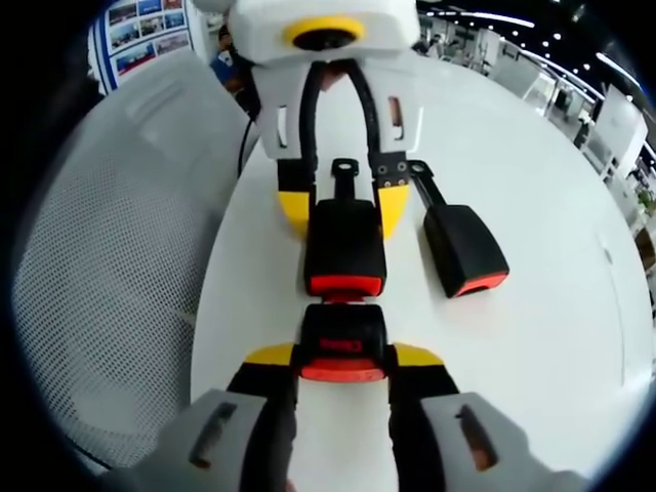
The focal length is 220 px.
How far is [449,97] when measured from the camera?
0.385 m

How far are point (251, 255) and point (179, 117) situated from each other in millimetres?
182

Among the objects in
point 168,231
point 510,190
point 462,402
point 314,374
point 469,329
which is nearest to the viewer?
point 462,402

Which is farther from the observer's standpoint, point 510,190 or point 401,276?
point 510,190

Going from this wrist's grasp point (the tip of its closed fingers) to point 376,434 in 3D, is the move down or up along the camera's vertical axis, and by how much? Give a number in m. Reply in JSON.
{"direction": "down", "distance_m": 0.053}

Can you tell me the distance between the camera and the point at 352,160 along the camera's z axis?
219mm

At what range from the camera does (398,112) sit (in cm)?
10.3

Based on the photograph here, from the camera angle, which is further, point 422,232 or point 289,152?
point 422,232

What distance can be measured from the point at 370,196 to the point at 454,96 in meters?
0.494

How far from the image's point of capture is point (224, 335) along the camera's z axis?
0.444ft

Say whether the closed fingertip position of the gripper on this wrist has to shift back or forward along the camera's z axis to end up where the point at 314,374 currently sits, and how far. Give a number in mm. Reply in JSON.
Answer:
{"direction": "back", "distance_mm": 22}

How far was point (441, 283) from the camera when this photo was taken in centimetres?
15.0

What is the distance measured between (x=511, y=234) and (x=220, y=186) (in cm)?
33.4

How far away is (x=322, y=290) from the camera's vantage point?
134 millimetres

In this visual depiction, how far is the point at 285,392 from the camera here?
6.7 centimetres

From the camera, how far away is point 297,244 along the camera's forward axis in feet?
0.567

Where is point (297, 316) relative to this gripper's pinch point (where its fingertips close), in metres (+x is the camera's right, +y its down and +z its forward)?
(-0.029, -0.017, 0.017)

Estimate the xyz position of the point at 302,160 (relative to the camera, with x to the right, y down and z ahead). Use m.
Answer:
(-0.020, -0.056, 0.124)

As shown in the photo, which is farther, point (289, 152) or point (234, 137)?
point (234, 137)

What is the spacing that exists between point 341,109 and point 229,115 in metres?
0.185

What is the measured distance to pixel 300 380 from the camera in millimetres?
120

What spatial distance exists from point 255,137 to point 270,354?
0.302m

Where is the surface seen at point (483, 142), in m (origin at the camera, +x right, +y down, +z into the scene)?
(0.246, -0.180, 0.265)

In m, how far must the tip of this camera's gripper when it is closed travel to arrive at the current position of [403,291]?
0.061

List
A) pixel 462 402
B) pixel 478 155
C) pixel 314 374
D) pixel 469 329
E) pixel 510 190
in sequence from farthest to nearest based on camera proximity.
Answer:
1. pixel 478 155
2. pixel 510 190
3. pixel 469 329
4. pixel 314 374
5. pixel 462 402

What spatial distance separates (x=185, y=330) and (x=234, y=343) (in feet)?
0.214

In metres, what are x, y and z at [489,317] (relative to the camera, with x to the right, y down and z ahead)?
(0.120, 0.051, 0.132)
